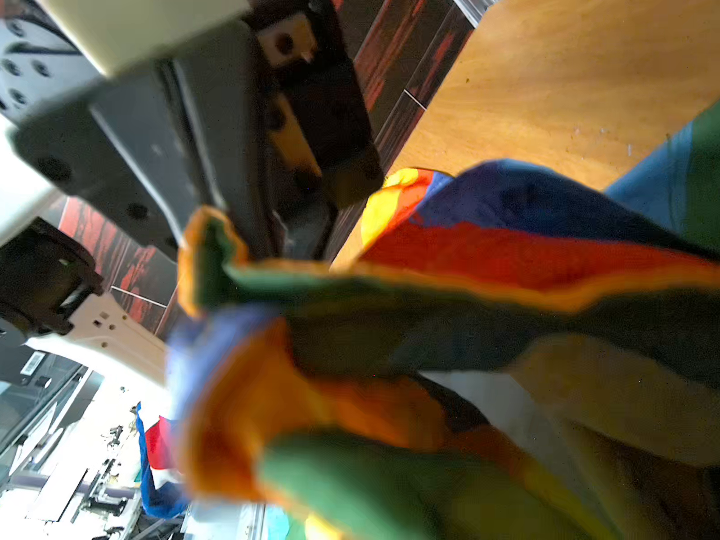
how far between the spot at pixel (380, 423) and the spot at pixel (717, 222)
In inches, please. 7
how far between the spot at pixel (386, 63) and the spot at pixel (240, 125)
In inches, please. 25
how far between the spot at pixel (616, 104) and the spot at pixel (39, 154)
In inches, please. 12
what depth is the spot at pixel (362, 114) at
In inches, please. 4
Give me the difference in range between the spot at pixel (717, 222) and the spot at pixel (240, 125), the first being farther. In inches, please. 2
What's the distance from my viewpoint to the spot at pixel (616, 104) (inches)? 8
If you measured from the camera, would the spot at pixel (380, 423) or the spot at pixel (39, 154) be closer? spot at pixel (380, 423)
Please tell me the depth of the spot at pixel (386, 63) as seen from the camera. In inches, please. 23
